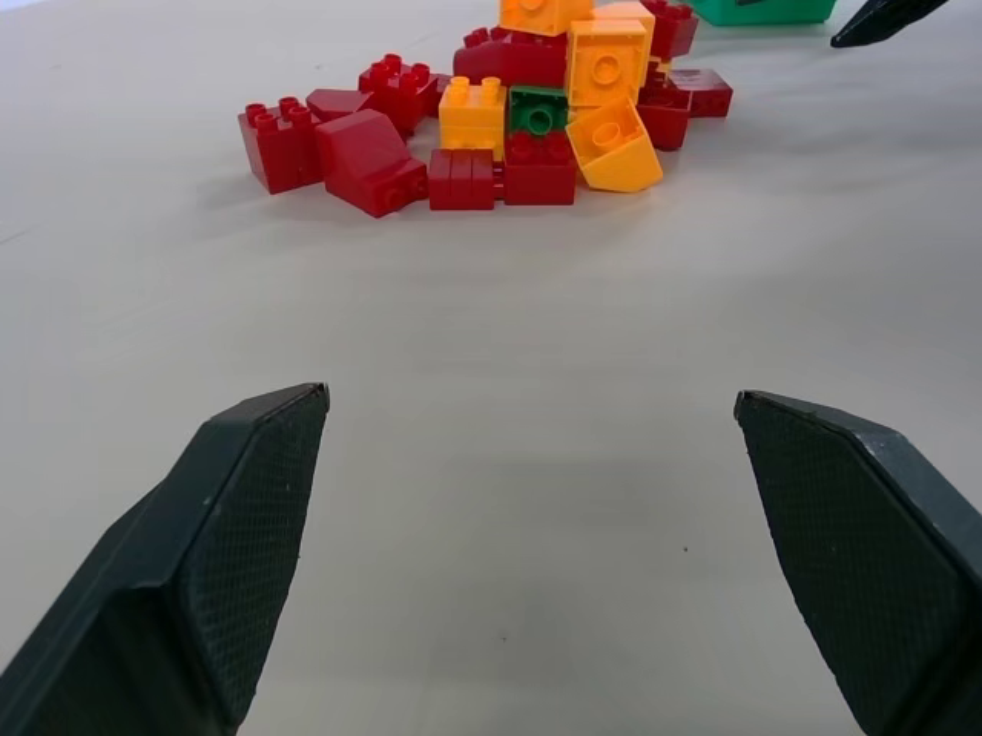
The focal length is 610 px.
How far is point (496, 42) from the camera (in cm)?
26.5
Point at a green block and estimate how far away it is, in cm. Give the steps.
Pixel: (537, 108)
Opposite edges: (510, 111), (566, 111)
Apparent size = 566 - 510 = 56 px
Real size ≈ 2.4 cm
Depth = focal length * real size / apparent size = 610 * 2.4 / 56 = 26.1 cm
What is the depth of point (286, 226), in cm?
24.4
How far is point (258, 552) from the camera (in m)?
0.07
